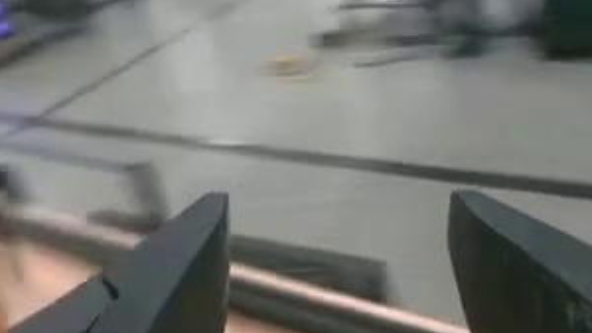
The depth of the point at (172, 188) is 90.0 in.
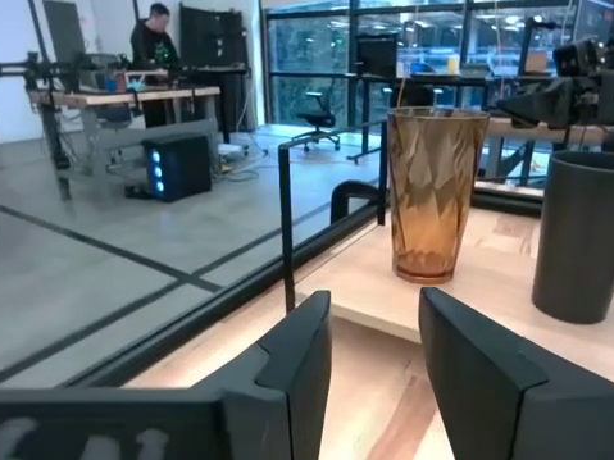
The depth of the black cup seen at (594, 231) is 11.4 in.
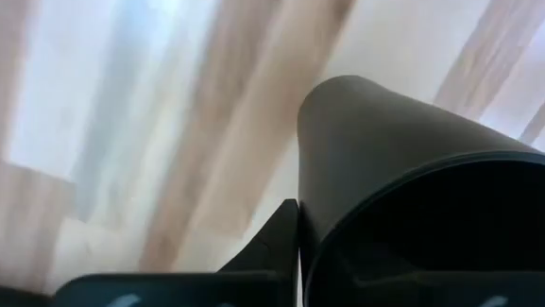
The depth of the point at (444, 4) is 8.1 in.
